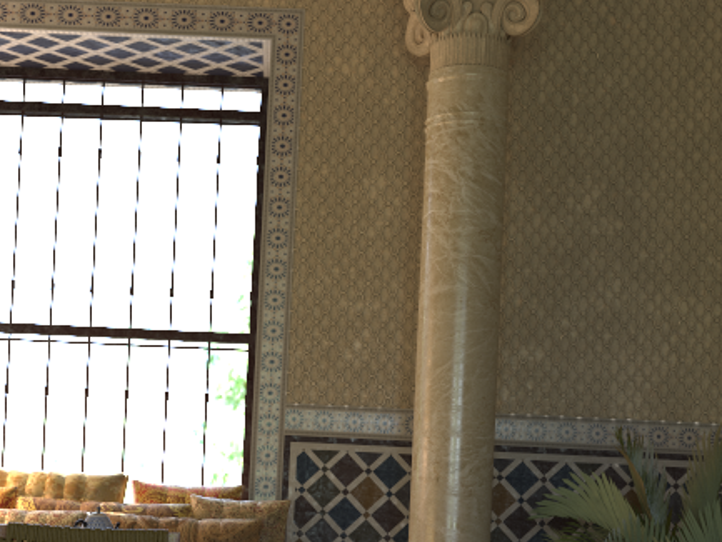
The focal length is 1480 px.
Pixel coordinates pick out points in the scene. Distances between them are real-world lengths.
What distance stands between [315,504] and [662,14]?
4.58 meters

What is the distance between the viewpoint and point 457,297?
10.4 metres

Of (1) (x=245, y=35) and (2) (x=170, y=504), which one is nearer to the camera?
(2) (x=170, y=504)

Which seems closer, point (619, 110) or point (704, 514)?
point (704, 514)

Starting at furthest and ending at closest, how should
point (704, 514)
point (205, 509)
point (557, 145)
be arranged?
point (557, 145) → point (205, 509) → point (704, 514)

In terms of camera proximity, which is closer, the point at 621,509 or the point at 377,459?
the point at 621,509

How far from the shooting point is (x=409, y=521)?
409 inches

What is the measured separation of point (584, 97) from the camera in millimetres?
11652

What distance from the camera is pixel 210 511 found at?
10.5 metres

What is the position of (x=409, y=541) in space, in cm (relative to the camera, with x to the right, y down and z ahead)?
(35, 190, 1032)

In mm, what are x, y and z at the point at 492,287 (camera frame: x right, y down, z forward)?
(915, 127, 10498)

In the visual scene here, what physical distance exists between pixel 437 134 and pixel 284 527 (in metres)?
3.01

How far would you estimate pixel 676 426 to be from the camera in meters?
11.3

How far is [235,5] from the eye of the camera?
11630 mm

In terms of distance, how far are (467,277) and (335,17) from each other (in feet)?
8.25

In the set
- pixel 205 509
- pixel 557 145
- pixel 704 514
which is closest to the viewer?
pixel 704 514

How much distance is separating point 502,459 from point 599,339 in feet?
3.83

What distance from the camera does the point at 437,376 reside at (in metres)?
10.3

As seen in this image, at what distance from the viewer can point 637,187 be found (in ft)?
37.9

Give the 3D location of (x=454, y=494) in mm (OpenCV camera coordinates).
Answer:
(645, 1538, 10145)

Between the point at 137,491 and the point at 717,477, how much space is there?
13.5ft

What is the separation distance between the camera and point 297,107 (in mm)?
11510

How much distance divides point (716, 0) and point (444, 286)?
3311 millimetres
